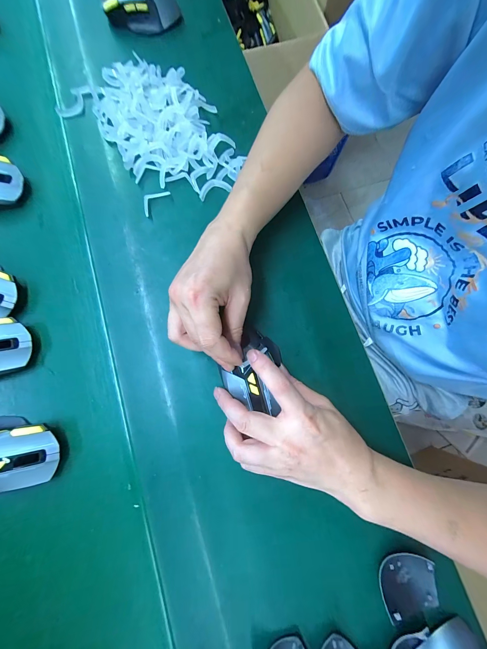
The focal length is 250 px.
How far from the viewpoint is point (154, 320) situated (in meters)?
0.310

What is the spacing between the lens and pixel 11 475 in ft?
0.831

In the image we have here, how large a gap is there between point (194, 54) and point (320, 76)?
29.1 centimetres

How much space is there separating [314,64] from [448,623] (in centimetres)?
58.2

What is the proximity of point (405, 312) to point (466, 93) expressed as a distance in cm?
21.3

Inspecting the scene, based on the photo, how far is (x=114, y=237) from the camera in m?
0.336

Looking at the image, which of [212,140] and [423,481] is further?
[212,140]

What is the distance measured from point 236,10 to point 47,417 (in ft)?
3.665

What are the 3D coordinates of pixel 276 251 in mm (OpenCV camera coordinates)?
(44, -98, 332)

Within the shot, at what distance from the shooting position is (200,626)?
0.822 feet

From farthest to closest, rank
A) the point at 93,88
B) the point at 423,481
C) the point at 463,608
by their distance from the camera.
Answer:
1. the point at 93,88
2. the point at 463,608
3. the point at 423,481

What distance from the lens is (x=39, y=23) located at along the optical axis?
45.1 centimetres

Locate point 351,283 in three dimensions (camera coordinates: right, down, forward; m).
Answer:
(0.178, -0.068, 0.413)

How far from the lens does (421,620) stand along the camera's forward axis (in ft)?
0.806

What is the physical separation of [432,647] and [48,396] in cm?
48.3

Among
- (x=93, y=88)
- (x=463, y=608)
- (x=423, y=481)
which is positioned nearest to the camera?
(x=423, y=481)

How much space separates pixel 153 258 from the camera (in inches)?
12.88

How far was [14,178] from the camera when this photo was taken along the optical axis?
33.7 centimetres

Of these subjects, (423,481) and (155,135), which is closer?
(423,481)

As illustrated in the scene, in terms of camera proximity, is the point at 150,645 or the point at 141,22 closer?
the point at 150,645

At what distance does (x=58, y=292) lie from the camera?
0.326 m

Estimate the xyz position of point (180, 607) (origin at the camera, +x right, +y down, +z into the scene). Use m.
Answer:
(-0.065, 0.292, 0.256)

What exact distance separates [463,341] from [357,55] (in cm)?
30.5
